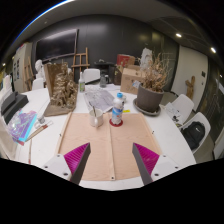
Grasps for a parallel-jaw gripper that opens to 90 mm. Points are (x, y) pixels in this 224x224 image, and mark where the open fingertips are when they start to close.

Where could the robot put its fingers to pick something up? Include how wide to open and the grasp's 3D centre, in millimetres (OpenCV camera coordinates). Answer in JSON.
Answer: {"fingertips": [[113, 97], [124, 100]], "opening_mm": 66, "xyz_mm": [36, -70, 480]}

